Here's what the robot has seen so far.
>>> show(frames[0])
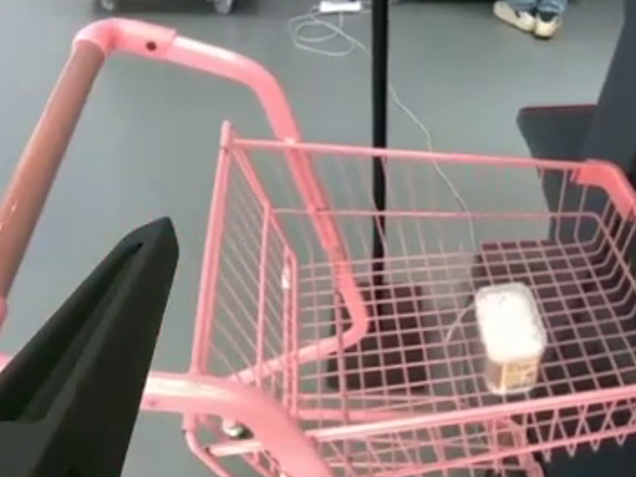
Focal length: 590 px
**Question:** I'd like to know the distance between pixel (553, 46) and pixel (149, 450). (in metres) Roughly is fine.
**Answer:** 2.1

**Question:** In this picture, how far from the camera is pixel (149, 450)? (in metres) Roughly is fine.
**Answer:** 1.2

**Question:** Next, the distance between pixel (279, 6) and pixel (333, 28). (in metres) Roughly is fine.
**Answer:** 0.3

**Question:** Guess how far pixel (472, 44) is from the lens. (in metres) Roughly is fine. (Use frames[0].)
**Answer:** 2.3

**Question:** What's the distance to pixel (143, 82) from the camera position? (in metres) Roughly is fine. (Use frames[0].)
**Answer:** 2.2

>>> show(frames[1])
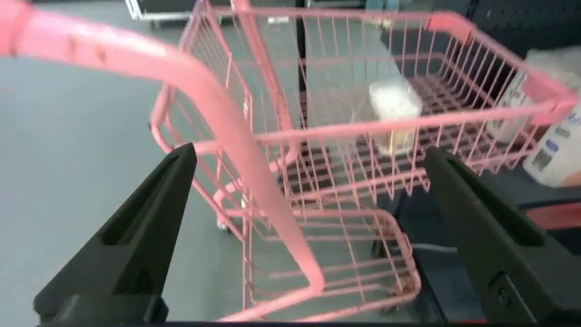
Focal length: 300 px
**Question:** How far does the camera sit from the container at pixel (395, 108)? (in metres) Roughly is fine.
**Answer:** 0.4

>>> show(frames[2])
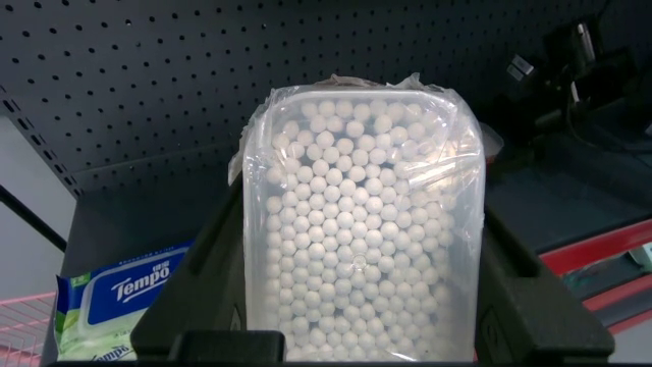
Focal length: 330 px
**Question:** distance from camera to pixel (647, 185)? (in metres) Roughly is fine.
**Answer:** 0.5

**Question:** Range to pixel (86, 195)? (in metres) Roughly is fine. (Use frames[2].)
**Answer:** 0.5

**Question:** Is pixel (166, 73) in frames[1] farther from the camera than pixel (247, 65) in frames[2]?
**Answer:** no

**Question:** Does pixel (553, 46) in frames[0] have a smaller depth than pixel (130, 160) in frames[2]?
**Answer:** no

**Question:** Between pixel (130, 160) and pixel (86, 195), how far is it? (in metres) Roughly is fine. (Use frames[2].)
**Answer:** 0.1

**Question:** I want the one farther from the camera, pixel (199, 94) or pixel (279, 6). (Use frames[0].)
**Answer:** pixel (279, 6)

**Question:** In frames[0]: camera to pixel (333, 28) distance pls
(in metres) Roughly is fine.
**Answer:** 2.4

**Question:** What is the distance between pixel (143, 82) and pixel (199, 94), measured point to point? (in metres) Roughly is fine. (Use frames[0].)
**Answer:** 0.2

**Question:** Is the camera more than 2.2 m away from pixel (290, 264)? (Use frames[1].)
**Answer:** no

